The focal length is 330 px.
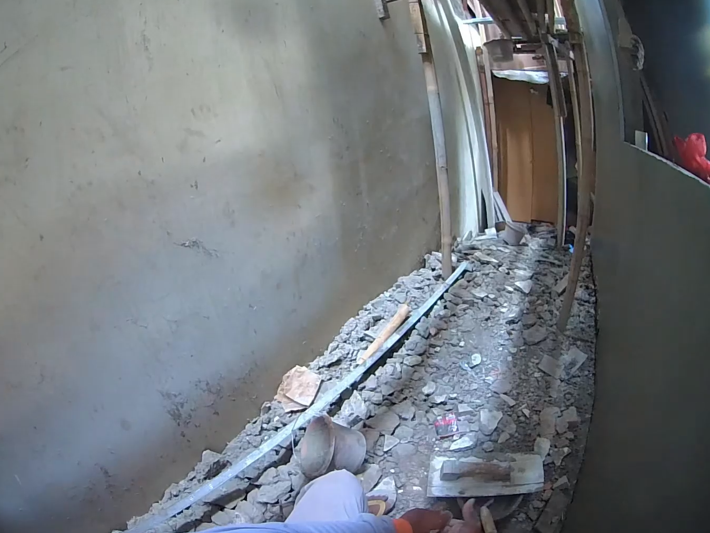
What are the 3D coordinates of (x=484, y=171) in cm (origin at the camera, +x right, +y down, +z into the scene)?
(136.4, -96.3, 305.7)

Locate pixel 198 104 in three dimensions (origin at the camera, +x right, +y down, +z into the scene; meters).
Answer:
(-0.454, -0.488, 0.795)

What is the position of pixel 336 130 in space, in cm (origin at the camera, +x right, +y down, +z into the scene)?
(-6.7, -58.0, 130.2)

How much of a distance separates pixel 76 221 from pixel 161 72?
1.577ft

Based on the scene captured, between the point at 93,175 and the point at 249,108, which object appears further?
the point at 249,108

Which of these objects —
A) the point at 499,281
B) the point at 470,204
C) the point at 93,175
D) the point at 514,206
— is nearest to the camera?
the point at 93,175

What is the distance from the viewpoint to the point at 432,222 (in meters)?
2.174

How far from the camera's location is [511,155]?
3.553 m

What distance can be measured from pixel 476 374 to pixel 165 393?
1.293m

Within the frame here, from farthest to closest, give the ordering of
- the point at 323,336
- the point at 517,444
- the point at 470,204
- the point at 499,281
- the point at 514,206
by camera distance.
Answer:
the point at 514,206, the point at 470,204, the point at 499,281, the point at 323,336, the point at 517,444

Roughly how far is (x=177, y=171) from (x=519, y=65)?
12.892ft

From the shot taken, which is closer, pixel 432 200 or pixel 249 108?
pixel 249 108

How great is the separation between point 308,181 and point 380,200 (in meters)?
0.546

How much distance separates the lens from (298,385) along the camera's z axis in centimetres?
126.4

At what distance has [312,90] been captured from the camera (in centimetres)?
115.7

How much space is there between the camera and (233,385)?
1.071 metres

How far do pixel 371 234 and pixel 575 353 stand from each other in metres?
1.310

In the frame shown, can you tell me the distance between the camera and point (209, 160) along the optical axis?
0.867 m

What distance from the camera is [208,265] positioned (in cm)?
93.3

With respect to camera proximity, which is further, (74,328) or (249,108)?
(249,108)

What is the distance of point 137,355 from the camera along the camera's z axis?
30.33 inches

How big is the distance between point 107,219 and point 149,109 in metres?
0.327

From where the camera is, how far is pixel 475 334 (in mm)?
1609
